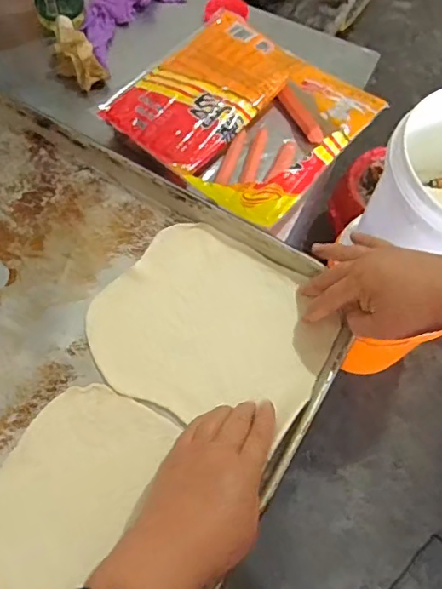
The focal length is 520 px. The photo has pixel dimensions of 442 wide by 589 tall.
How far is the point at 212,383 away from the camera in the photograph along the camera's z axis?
1.519 ft

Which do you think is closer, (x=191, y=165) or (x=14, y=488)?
(x=14, y=488)

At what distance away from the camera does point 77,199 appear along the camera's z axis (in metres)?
0.546

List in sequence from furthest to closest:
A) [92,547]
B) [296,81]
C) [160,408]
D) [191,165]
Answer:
[296,81] > [191,165] > [160,408] > [92,547]

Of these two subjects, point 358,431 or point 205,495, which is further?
point 358,431

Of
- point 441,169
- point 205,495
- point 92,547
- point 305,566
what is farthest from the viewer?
point 305,566

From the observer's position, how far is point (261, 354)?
0.484 m

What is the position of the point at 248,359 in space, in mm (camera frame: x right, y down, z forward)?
(25, 60, 481)

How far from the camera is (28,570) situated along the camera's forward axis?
390mm

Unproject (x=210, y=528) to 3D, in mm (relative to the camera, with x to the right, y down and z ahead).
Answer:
(-7, 155, 342)

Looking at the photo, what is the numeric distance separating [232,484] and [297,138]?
498mm

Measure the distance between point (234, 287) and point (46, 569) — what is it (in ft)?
0.952

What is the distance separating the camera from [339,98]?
2.246 feet

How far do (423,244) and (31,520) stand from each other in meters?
0.660

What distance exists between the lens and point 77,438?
0.438 metres

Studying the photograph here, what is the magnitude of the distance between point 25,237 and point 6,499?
248 millimetres

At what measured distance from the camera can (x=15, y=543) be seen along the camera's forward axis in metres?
0.398

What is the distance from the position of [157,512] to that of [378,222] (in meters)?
0.767

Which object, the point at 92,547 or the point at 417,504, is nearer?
the point at 92,547

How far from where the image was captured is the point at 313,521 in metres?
1.272

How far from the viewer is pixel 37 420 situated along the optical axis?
0.442 metres

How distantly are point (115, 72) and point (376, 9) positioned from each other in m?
1.770

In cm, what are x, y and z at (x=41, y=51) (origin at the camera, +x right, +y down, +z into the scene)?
(-27.8, -37.5, 81.0)
